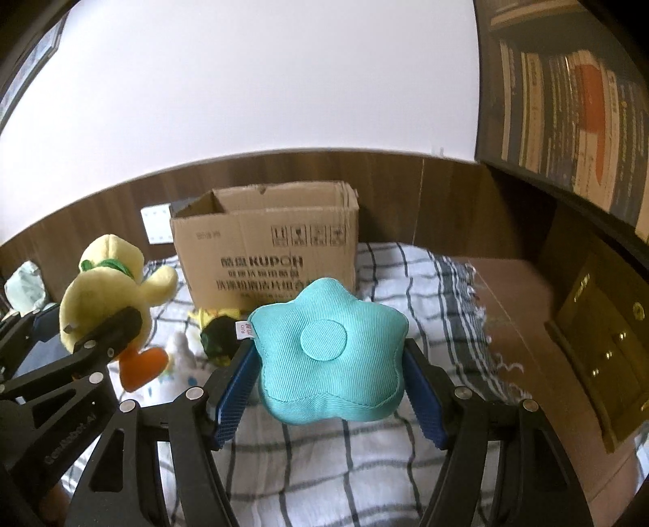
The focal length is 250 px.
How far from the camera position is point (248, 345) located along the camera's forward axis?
0.10 m

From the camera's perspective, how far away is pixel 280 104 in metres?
0.38

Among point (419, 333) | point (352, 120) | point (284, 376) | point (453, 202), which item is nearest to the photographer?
point (284, 376)

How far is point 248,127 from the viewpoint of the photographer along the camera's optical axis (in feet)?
1.29

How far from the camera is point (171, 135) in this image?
0.38m

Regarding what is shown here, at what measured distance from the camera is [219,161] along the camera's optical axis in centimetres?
38.7

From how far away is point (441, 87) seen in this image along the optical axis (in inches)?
13.93

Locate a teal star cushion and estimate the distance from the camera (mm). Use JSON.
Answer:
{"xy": [329, 349], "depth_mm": 100}

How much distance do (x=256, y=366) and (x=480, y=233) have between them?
559 mm

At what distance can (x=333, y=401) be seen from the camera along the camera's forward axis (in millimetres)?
88

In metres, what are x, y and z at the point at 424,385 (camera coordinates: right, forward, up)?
(0.034, 0.077, -0.037)

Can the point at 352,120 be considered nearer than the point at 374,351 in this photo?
No

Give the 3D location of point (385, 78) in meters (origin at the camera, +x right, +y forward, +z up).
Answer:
(0.110, 0.350, 0.376)

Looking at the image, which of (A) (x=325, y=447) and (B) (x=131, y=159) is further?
(B) (x=131, y=159)

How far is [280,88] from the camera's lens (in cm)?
35.7

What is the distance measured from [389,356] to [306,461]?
0.522 ft

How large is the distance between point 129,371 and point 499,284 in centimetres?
56.8

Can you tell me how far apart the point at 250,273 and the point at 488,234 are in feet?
1.69

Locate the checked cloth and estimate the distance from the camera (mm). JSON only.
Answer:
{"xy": [406, 284], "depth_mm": 387}
